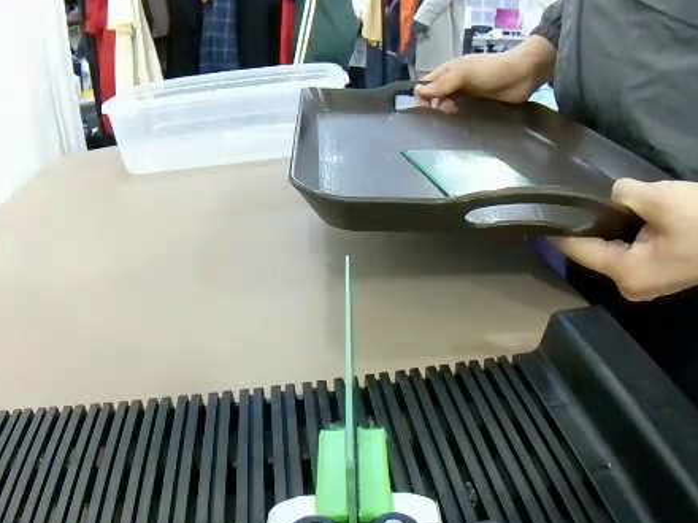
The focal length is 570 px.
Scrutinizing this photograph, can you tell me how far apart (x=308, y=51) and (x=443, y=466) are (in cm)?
171.4

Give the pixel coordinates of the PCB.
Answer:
[348, 338]

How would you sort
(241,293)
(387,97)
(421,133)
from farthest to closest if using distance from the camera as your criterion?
(387,97) > (421,133) > (241,293)

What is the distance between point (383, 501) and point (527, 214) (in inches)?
9.90

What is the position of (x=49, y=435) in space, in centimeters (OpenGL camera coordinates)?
(-15.1, -8.5, -25.1)

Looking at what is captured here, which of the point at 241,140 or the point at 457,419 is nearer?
the point at 457,419

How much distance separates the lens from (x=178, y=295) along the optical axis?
0.419m

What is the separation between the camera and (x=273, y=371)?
1.061 feet

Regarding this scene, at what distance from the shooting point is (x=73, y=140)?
6.772 ft

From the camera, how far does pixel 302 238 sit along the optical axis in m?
0.508

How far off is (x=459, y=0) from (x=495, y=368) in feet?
10.640

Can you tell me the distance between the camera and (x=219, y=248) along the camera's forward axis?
497 mm

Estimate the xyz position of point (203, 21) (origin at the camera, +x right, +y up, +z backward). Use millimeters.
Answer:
(-482, 814, -1769)

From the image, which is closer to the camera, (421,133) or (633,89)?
(633,89)

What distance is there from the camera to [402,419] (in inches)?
9.98

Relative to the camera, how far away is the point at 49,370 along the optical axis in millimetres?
334

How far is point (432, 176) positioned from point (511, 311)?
5.13 inches

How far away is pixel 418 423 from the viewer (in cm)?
25.0
